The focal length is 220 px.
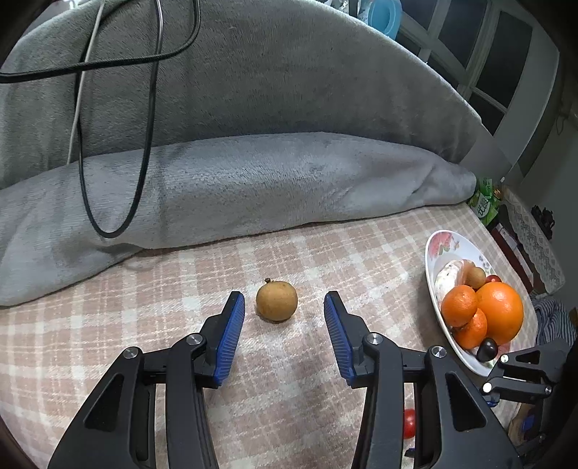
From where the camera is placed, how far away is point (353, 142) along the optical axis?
7.87 inches

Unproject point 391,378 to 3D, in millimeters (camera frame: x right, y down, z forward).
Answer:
(33, 43, 53)

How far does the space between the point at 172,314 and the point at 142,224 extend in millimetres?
63

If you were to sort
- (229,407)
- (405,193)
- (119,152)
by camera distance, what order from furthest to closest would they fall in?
(405,193) > (119,152) > (229,407)

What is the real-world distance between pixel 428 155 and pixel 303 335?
30.4 cm

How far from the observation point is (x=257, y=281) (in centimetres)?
16.2

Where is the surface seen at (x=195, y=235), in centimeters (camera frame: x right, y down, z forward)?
(-6.6, -0.4, 15.7)

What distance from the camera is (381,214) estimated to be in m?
0.247

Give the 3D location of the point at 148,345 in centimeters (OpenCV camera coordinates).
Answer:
(-8.7, 6.8, 11.1)

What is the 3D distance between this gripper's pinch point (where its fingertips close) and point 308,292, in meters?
0.041

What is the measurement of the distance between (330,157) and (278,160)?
5.3 centimetres

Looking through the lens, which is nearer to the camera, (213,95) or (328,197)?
(213,95)

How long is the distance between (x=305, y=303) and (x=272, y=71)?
17.9 cm

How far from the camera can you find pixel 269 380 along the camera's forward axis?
119mm

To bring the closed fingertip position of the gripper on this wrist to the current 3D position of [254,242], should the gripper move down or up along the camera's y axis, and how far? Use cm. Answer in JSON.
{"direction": "up", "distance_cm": 3.2}

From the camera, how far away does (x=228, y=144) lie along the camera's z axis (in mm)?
148

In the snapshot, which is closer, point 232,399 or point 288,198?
point 232,399

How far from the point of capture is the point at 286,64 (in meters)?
0.131

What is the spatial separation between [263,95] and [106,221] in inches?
5.82

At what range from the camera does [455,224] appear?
0.305 metres

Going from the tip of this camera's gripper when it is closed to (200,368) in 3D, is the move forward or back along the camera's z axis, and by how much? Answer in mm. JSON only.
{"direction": "back", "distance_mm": 68}

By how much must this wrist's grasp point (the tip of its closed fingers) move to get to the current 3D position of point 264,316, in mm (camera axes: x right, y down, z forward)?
(-13, 18, 16)

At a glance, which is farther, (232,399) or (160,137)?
(160,137)

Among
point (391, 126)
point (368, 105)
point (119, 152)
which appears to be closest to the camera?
point (119, 152)

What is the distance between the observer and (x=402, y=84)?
174 mm

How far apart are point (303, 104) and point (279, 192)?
0.275 ft

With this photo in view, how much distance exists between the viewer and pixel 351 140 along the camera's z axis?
200 mm
